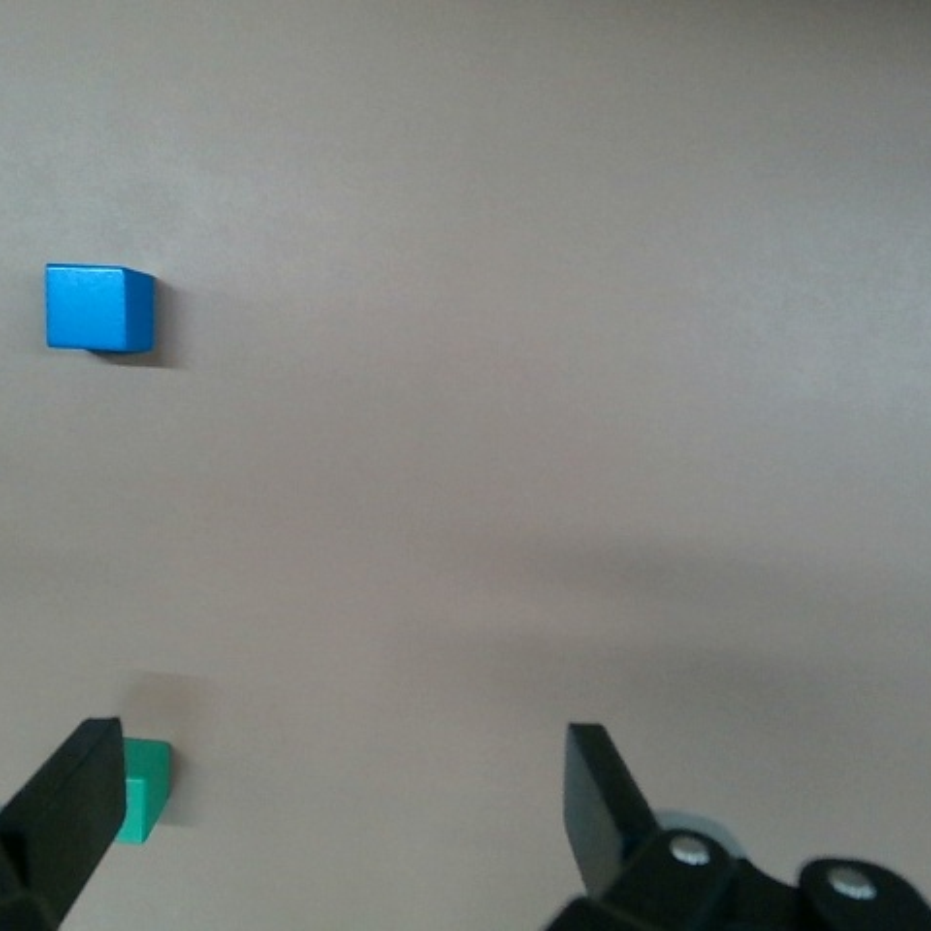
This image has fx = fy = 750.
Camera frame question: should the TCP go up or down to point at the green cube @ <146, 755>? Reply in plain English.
It has to go down to point at the green cube @ <146, 755>.

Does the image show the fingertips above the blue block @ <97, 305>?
No.

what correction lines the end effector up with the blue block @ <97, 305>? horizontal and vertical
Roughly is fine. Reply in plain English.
That's 171 millimetres to the left and 124 millimetres up.

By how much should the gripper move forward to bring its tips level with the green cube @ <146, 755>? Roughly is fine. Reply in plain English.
Still 345 millimetres.

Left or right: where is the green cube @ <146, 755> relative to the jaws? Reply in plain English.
That's left.

